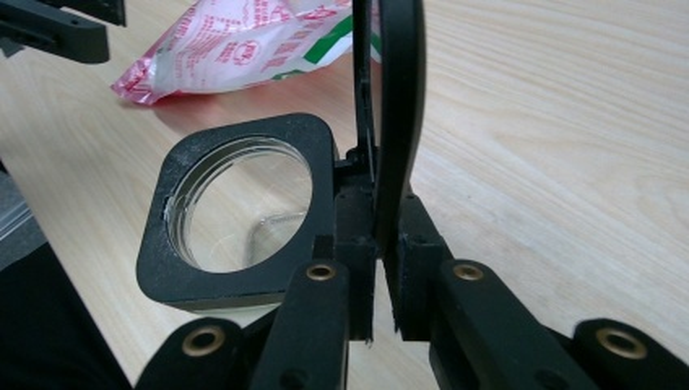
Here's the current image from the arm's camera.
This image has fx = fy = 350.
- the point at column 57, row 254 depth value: 24.0 centimeters
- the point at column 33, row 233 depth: 109.9 centimeters
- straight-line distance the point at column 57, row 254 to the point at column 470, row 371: 28.2 centimeters
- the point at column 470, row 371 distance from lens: 6.4 centimeters
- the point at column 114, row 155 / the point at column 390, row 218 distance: 28.0 centimeters
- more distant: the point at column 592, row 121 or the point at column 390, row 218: The point at column 592, row 121
